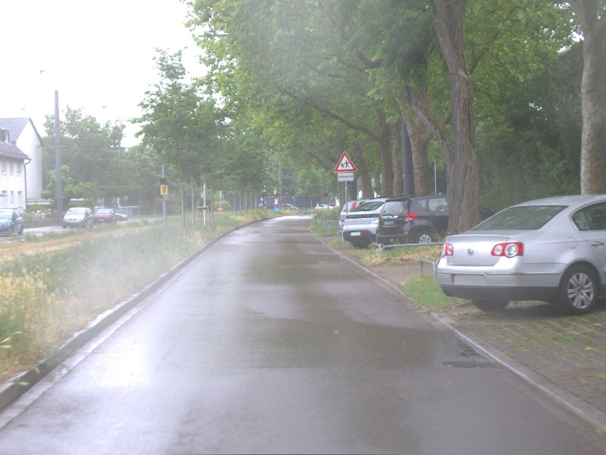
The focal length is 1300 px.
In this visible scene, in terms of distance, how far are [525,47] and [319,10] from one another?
9.09 metres

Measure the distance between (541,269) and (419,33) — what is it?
1909 cm

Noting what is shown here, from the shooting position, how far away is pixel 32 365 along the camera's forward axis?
11226mm

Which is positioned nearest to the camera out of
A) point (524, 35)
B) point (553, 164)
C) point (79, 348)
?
point (79, 348)

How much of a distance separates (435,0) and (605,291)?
20489 mm

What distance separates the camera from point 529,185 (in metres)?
46.9

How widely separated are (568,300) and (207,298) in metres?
6.65

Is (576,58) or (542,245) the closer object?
(542,245)

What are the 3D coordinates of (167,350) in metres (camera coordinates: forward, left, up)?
(13.46, 1.40, -1.27)

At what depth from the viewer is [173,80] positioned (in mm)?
48265

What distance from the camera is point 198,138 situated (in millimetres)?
48057

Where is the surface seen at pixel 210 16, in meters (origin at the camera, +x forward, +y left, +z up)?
(45.79, 3.28, 7.38)

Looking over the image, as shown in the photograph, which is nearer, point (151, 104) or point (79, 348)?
point (79, 348)

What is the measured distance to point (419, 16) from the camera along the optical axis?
113 ft

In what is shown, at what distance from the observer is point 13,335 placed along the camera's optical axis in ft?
37.6

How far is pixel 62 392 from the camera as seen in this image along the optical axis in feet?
34.6

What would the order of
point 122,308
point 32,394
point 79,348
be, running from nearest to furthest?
point 32,394 → point 79,348 → point 122,308

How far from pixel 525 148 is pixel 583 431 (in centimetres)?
3653

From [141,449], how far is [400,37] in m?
27.0

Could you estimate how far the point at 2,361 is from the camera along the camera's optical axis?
11010 mm

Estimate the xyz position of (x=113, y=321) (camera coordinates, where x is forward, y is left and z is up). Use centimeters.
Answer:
(1583, 231, -114)

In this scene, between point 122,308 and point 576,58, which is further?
point 576,58

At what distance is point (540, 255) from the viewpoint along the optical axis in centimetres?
1588
